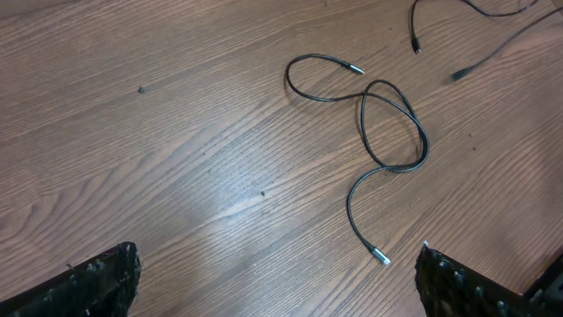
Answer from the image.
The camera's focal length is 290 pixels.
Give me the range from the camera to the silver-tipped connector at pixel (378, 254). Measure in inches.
16.9 in
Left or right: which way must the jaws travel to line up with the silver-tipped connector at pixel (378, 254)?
Right
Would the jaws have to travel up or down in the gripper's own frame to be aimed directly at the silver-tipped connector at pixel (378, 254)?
Down
